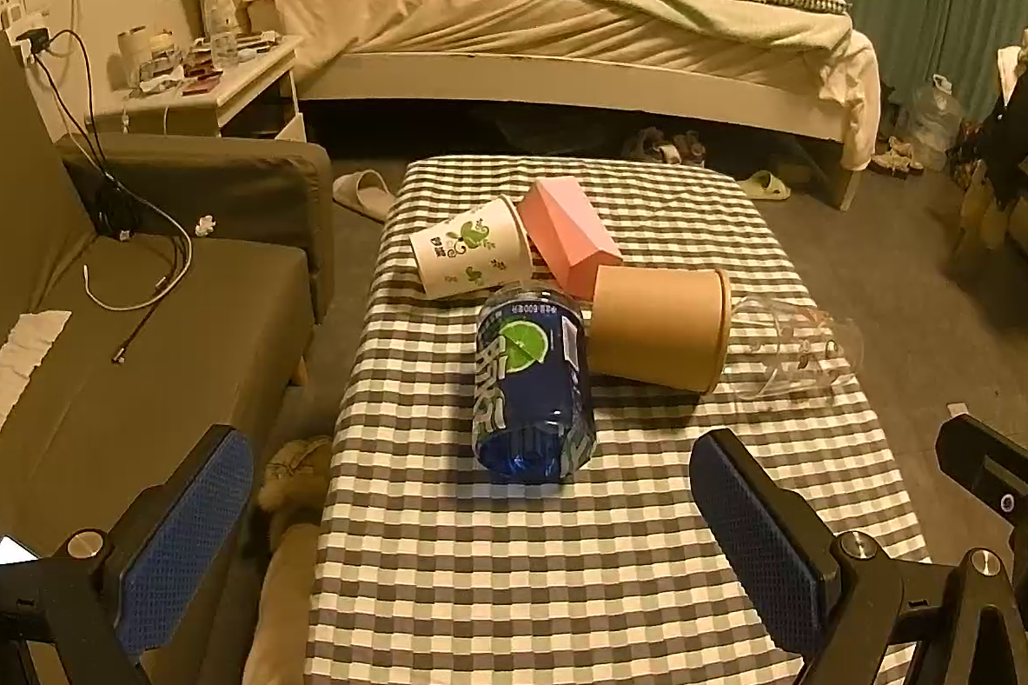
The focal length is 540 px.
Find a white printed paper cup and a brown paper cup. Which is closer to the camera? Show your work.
White printed paper cup: at (472, 251), depth ≈ 38.6 cm
Brown paper cup: at (660, 326), depth ≈ 31.0 cm
Depths: 31.0 < 38.6
Closer: brown paper cup
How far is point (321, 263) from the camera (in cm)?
87.5
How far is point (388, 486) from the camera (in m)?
0.295
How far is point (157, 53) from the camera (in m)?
0.990
